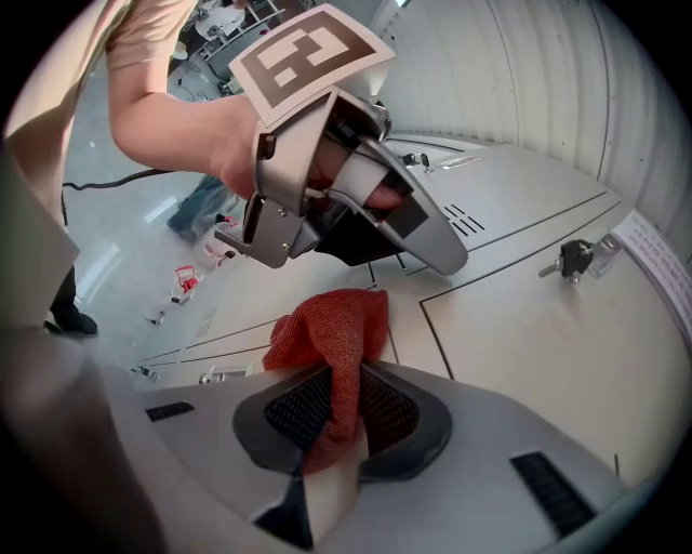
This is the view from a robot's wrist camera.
does the red cloth @ (330,337) exceed 0.1 m in distance from the camera
(Y/N) -> N
does point (460,240) exceed 0.26 m in distance from the camera
(Y/N) -> N
does point (424,143) exceed 3.1 m in distance from the camera
(Y/N) -> N
does point (437,279) exceed 0.072 m in distance from the camera
(Y/N) -> Y
does point (411,147) exceed 1 m in distance from the camera
(Y/N) -> Y
does point (489,243) exceed 0.2 m in distance from the camera
(Y/N) -> N
is point (301,128) more distant from the lens than point (300,224)
(Y/N) -> N
I'd like to know the distance between the red cloth @ (330,337) and point (437,279). (in metres) Just the number. -> 0.105
